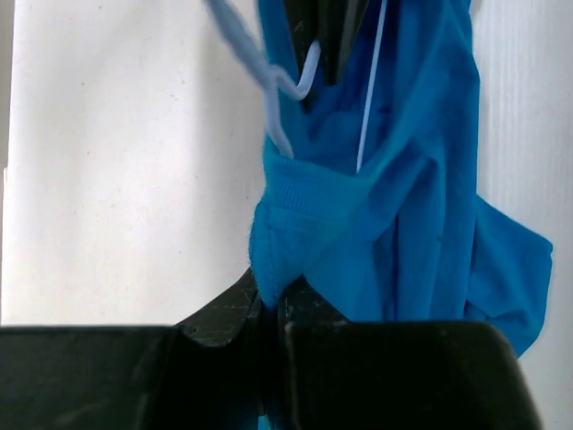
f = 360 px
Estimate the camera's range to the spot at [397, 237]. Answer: 251 mm
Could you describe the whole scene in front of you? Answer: A piece of blue fabric, possibly a garment, hangs bunched up over a pale, lightly speckled surface. My dark jaws pinch it at the bottom, while another dark gripper-like object is near it at the top. Thin, light-coloured cords run across the upper part of the fabric.
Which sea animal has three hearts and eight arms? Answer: An octopus
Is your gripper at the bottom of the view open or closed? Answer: It looks closed, with its dark jaws pinched together on something.
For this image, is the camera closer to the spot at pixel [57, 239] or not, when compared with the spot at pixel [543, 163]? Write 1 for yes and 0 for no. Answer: 0
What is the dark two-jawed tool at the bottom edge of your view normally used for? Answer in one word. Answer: Gripping
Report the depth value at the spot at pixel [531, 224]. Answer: 255 mm
